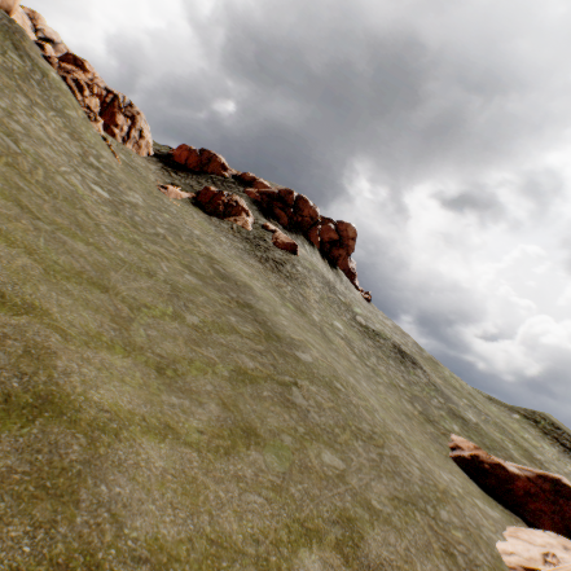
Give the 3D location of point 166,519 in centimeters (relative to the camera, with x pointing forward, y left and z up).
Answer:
(852, 217, -433)

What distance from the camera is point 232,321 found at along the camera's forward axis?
20422 millimetres

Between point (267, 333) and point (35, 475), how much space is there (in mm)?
14298

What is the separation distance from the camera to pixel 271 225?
4418 cm

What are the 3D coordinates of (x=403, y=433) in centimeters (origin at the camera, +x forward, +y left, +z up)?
(2212, -628, -763)

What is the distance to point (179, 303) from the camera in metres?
18.5

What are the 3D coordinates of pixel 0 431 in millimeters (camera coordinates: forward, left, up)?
(7867, 4796, -2432)

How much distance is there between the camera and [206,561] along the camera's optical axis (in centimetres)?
842

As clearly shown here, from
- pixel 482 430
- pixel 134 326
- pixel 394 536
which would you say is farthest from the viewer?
pixel 482 430

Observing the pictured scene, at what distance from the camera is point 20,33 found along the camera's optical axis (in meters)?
33.8

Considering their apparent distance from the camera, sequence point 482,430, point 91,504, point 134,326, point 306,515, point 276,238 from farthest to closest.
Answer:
1. point 276,238
2. point 482,430
3. point 134,326
4. point 306,515
5. point 91,504

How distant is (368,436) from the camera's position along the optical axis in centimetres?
1774

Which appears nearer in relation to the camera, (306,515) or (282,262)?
(306,515)

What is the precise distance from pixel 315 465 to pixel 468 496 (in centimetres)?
1156

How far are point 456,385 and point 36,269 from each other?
47099mm

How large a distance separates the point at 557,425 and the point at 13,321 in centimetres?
6980

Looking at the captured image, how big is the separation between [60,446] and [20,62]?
31.1 meters

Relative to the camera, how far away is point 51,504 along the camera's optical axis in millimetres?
7342

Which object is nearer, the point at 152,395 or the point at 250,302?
the point at 152,395

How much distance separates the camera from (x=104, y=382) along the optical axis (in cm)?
1055

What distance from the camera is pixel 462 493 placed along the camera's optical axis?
2021 cm

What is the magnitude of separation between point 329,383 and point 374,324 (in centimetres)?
2325

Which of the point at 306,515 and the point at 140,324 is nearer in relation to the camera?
the point at 306,515
